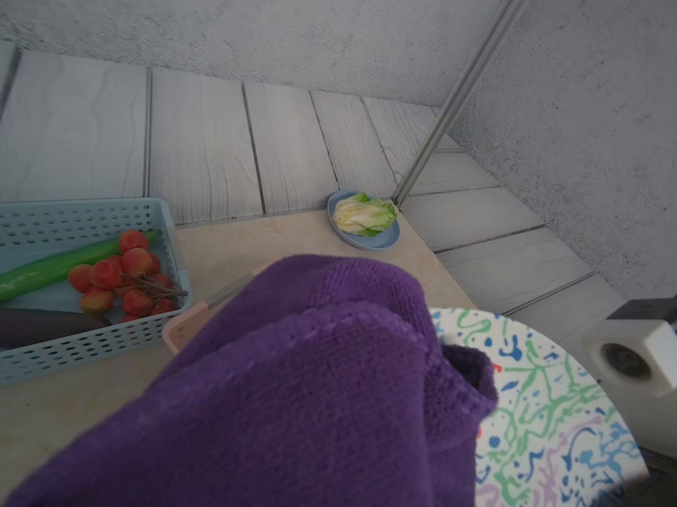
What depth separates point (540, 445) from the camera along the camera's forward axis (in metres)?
0.162

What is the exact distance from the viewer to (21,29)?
408 mm

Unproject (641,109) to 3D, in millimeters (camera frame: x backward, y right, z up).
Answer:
(-493, 494, 222)

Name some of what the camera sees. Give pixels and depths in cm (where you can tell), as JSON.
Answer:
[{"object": "cloth", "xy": [287, 395]}, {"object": "plate", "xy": [552, 417], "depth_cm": 16.1}]

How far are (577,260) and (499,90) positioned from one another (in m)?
0.380

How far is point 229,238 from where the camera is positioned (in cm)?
54.1

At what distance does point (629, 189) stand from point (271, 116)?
65.6cm

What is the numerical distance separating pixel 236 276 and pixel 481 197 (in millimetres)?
604

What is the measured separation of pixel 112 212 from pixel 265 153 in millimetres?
278

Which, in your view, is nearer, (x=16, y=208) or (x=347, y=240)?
(x=16, y=208)

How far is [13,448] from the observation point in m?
0.274

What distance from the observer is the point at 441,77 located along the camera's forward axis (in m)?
0.677

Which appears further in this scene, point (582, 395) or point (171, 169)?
point (171, 169)

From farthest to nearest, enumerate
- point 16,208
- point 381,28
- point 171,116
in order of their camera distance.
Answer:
point 381,28, point 171,116, point 16,208

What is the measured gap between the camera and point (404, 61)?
61.6 cm

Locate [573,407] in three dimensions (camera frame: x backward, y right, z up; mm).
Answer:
(-161, 131, -81)

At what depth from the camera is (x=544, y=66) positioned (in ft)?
1.910

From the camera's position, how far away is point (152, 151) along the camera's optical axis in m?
0.451
